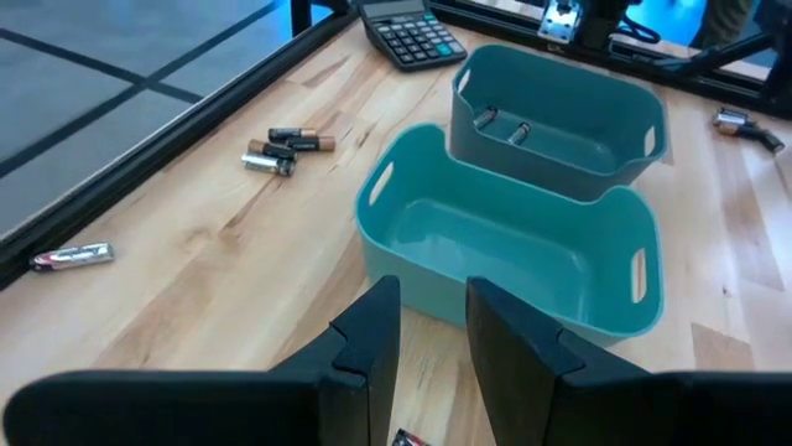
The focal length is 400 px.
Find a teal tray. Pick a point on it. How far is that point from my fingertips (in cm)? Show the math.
Where the fingertips would meet: pixel (436, 297), depth ≈ 11.0 cm
Teal tray: pixel (458, 222), depth ≈ 37.0 cm
Forward = object depth − fingertip depth = 37.0 − 11.0 = 26.0 cm
Right of the fingertips ≈ 4.4 cm
Down from the fingertips ≈ -2.3 cm
Straight-line distance = √(forward² + right² + down²) = √(26.0² + 4.4² + (-2.3)²) = 26.5 cm
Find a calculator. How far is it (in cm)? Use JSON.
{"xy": [405, 31], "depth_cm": 58.2}
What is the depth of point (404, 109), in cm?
48.9
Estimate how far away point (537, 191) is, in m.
0.341
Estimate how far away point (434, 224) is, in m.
0.364
